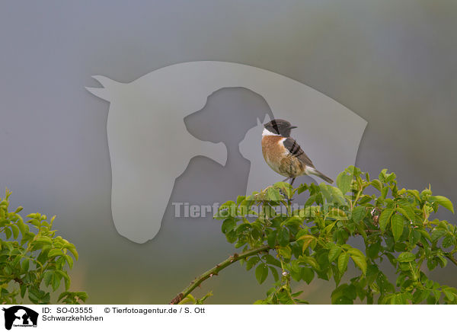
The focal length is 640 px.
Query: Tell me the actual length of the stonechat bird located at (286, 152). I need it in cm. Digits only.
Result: 11.7
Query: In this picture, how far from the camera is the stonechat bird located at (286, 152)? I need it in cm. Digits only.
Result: 84.6
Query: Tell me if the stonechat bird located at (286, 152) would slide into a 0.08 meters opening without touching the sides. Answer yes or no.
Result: Yes.
